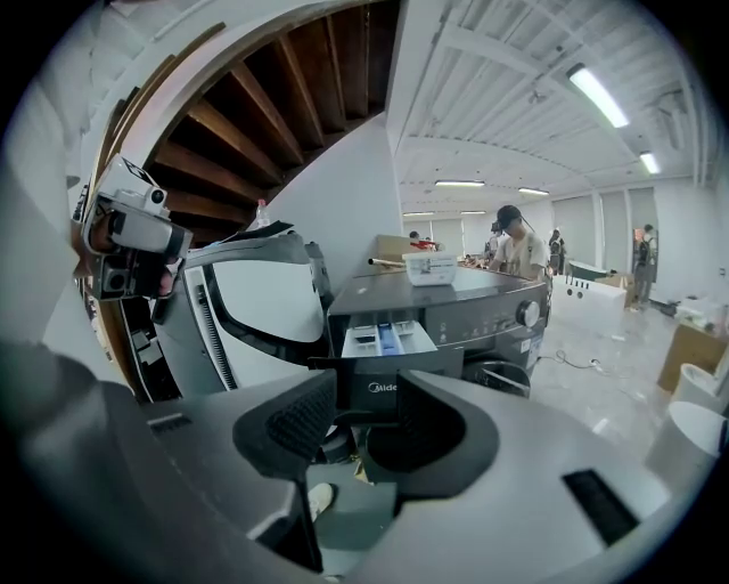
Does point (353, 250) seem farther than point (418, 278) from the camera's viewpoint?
Yes

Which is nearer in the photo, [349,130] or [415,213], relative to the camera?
[349,130]

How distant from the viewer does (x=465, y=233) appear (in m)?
4.425

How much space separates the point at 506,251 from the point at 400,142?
1918 mm

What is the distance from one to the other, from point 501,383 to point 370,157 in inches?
79.36

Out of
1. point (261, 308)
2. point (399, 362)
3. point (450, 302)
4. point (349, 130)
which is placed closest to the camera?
point (399, 362)

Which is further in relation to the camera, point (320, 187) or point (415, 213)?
point (415, 213)

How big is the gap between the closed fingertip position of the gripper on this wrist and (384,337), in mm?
241

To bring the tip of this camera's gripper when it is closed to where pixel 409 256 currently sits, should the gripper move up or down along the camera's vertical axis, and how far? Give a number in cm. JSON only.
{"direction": "up", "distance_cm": 14.7}

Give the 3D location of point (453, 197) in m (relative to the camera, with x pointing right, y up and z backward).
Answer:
(2.464, 2.523, -4.162)

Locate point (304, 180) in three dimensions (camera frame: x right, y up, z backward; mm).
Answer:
(-619, 1088, -1518)

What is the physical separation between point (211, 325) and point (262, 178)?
1456 millimetres

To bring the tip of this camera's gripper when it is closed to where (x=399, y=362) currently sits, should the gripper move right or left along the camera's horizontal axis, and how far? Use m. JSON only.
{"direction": "right", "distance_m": 0.050}

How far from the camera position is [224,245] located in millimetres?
461

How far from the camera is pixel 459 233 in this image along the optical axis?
14.398 feet

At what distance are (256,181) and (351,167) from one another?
3.065ft

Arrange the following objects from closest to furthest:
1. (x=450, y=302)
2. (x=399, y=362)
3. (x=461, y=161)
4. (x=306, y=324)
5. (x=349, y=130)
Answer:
1. (x=399, y=362)
2. (x=450, y=302)
3. (x=306, y=324)
4. (x=349, y=130)
5. (x=461, y=161)

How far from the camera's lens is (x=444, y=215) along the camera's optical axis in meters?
4.268

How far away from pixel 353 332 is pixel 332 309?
71 millimetres

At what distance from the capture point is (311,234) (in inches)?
65.20

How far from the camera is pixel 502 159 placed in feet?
7.758

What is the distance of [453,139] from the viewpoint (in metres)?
2.018

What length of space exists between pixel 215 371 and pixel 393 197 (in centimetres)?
191.2

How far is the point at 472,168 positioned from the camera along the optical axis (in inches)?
114.25

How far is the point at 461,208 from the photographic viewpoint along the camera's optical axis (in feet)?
13.934

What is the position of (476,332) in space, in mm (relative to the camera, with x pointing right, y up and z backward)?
(249, -100, -340)

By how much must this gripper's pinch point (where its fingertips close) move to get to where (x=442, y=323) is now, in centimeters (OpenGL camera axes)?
(16.7, -2.1, -23.0)
